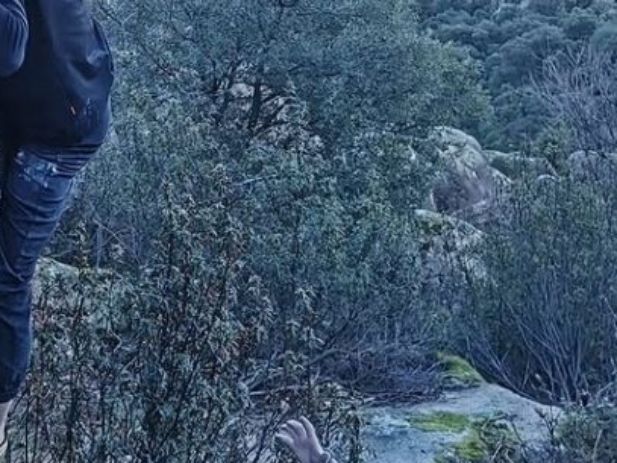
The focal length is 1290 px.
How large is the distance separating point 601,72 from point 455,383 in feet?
42.3

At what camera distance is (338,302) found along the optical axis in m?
7.97

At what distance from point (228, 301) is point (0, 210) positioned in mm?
721

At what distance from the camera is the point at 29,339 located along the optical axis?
388cm

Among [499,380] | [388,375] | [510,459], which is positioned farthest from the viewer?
[499,380]

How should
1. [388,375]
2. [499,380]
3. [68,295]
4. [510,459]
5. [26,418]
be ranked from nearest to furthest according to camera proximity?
[26,418]
[68,295]
[510,459]
[388,375]
[499,380]

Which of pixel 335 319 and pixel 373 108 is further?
pixel 373 108

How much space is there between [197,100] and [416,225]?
4.99 meters

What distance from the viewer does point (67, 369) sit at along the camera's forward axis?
3682 mm

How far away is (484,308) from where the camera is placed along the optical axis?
9457 mm

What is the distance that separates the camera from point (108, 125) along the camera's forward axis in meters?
3.68

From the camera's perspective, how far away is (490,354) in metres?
9.18

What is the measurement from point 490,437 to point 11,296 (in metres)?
3.38

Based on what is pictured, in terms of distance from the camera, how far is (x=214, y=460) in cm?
391

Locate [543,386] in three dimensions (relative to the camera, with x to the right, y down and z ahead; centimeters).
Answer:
(162, 106, 916)

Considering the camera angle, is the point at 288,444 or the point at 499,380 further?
the point at 499,380

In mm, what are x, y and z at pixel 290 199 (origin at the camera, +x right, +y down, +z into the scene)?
(-115, -200, 8034)

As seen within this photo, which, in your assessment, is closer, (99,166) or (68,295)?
(68,295)

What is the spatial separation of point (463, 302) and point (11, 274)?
6.22 m

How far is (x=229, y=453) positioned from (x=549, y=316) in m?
5.46

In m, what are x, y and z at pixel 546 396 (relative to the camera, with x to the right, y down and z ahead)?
(1.62, 1.12, 9.07)

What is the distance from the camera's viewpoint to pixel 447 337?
906cm

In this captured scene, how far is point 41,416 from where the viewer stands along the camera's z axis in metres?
3.65
